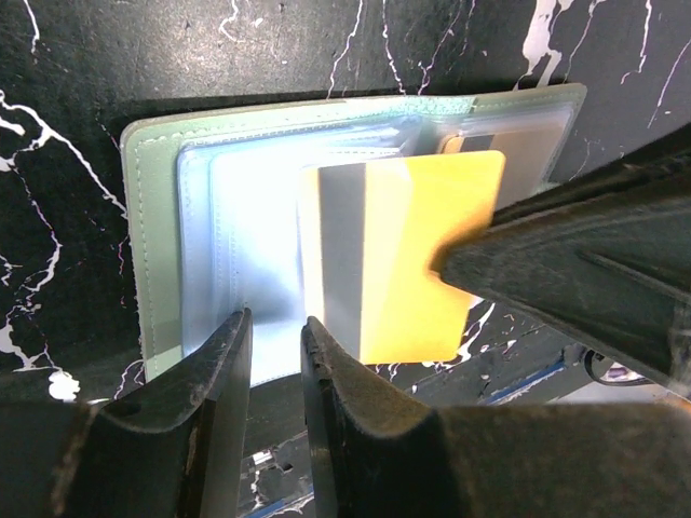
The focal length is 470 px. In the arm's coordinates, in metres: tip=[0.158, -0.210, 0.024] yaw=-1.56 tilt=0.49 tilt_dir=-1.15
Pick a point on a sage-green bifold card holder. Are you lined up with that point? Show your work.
Sage-green bifold card holder: at (515, 123)
Going straight down, the gripper lands at: (266, 309)
Error right in the image ~ 0.091 m
Error up in the image ~ 0.048 m
Image right, in the arm's axes = (cos(yaw), sin(yaw)) = (cos(-1.56), sin(-1.56)) = (0.011, -1.000)
Image up, in the arm's axes = (-sin(yaw), cos(yaw)) = (1.000, 0.011)
Move = error right * image right + error up * image up = 0.091 * (0.011, -1.000) + 0.048 * (1.000, 0.011) = (0.049, -0.090) m
Goal = tip + move = (0.158, -0.210) + (0.049, -0.090) = (0.207, -0.300) m
Length of the move = sqrt(0.049**2 + (-0.090)**2) = 0.102 m
Lined up (within 0.02 m)? 0.102 >= 0.02, so no
